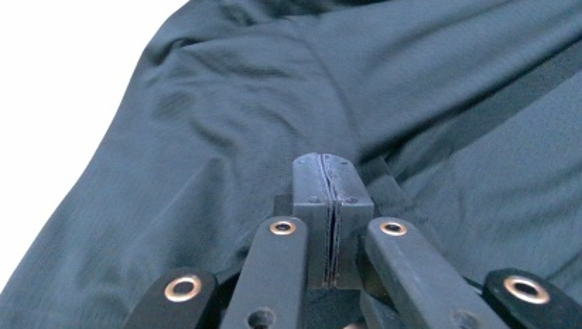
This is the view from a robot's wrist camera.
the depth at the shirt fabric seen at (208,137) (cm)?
19.8 centimeters
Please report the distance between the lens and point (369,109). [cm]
18.9 centimeters
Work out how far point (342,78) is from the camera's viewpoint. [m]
0.201 meters
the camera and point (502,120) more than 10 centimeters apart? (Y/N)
Y
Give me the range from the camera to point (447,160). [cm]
17.9 centimeters
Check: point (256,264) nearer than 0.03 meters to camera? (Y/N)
N
